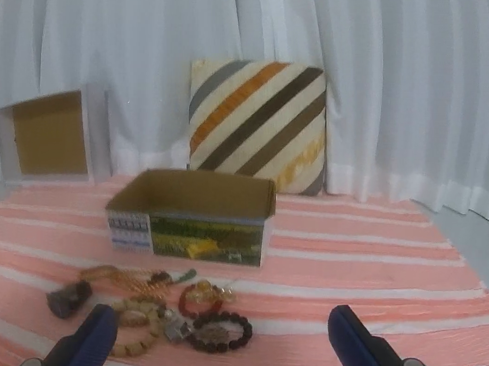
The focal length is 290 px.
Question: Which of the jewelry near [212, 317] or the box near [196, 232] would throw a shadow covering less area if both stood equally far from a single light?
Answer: the jewelry

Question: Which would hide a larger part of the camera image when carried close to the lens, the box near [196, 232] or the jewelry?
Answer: the box

